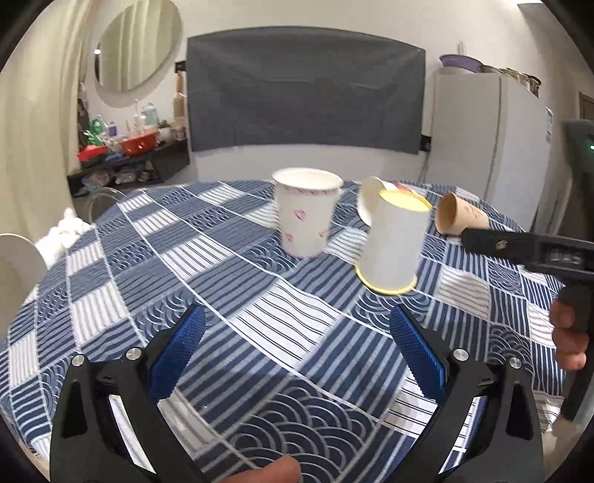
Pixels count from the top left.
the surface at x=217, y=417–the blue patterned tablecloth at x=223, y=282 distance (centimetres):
13.9
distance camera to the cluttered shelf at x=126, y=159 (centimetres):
68.4
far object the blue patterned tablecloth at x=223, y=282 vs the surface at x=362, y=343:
blue patterned tablecloth at x=223, y=282
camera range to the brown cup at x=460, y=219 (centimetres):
28.1
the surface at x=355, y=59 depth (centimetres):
76.7
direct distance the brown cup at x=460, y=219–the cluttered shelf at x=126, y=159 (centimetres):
105.7
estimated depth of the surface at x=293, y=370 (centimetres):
14.8
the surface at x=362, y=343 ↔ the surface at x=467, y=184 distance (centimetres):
95.5
